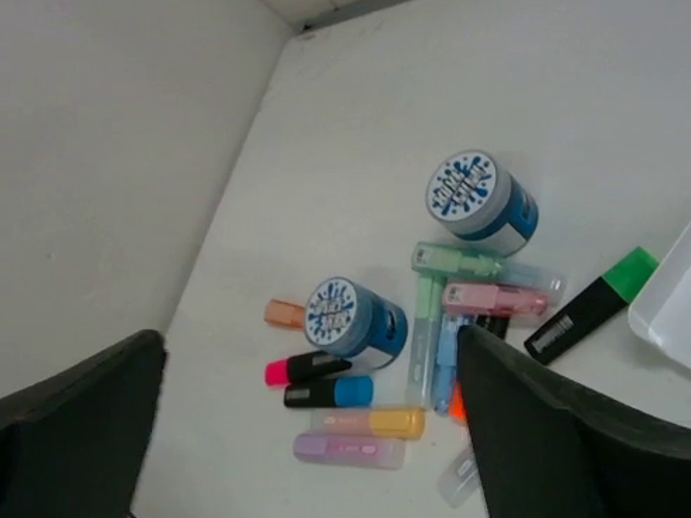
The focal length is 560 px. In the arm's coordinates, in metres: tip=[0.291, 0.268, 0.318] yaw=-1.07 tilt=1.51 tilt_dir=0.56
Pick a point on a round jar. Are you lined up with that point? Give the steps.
Round jar: at (474, 199)
Spot straight below the gripper: (651, 507)
Gap right in the picture ≈ -0.034 m
Gap up in the picture ≈ 0.207 m
Picture right, in the arm's axes = (cos(yaw), sin(yaw)) = (cos(-1.07), sin(-1.07)) = (0.480, -0.877)
Picture up, in the arm's axes = (-sin(yaw), cos(yaw)) = (0.877, 0.480)
Move = gap right × picture right + gap up × picture up = -0.034 × (0.480, -0.877) + 0.207 × (0.877, 0.480) = (0.165, 0.129) m
Goal = tip + move = (0.291, 0.268) + (0.165, 0.129) = (0.456, 0.397) m
Distance to move = √(0.165² + 0.129²) = 0.209 m
Lined up (within 0.02 m)? 0.209 ≥ 0.02, so no
